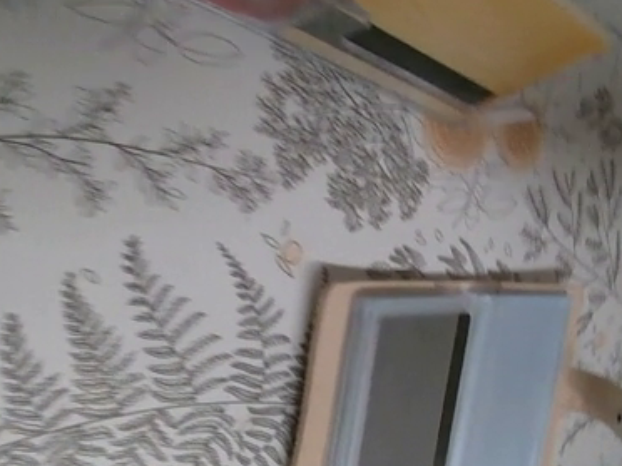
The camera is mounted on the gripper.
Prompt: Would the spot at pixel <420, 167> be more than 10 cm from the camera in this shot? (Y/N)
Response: Y.

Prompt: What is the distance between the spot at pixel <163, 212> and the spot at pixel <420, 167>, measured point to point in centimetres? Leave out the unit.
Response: 10.6

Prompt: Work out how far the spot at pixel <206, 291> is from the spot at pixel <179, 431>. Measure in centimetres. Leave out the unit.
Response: 4.4

